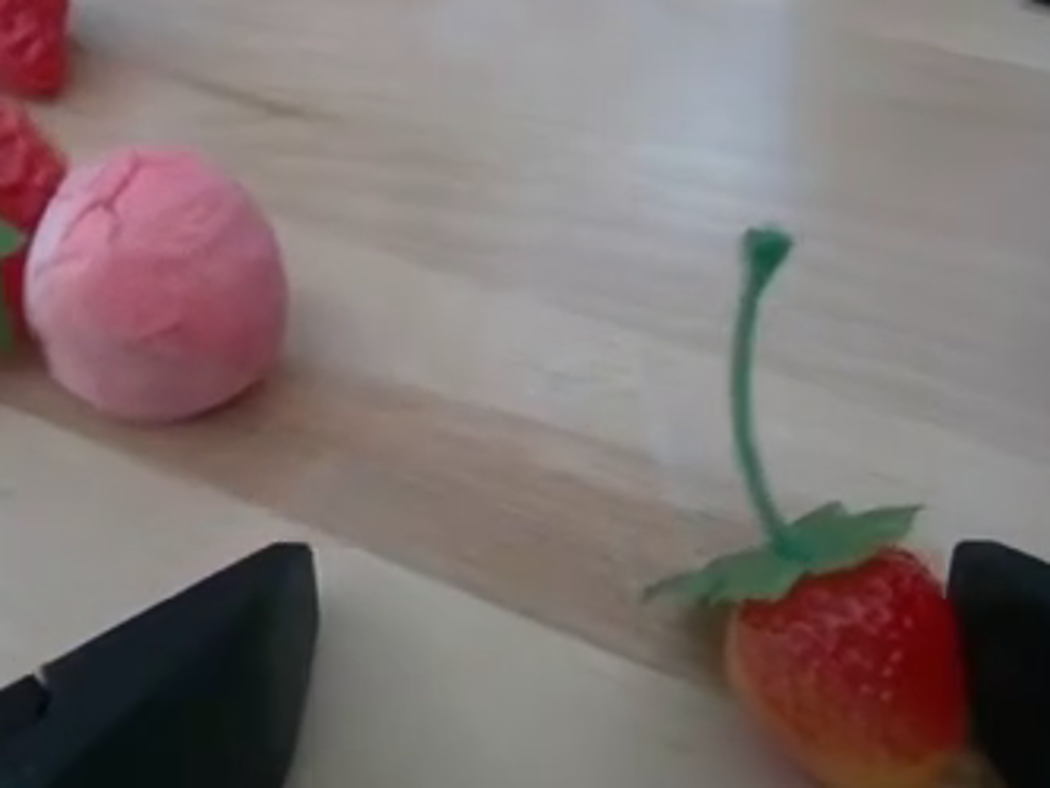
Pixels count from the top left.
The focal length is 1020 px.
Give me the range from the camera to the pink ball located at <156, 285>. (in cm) 11.9 cm
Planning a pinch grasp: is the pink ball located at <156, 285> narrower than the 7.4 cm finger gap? yes
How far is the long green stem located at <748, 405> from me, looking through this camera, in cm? 13.6 cm
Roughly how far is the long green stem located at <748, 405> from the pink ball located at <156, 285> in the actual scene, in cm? 7.6 cm
